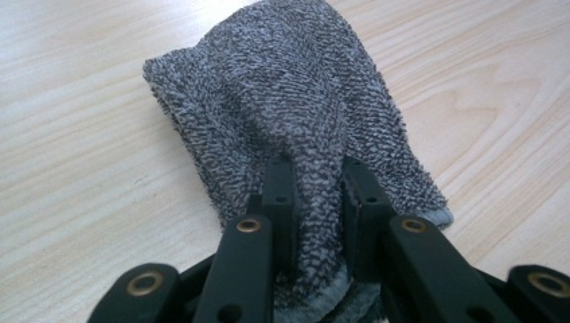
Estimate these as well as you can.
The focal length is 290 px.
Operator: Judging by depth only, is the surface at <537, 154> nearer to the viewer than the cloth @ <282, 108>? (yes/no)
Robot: No.
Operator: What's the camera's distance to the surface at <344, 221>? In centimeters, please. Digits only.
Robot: 8.4
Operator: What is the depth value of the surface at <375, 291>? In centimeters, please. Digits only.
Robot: 8.4
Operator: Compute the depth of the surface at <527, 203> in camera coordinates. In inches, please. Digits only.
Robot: 5.4
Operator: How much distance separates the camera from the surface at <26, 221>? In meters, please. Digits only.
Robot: 0.125
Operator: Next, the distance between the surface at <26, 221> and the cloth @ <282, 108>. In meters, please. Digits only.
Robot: 0.122
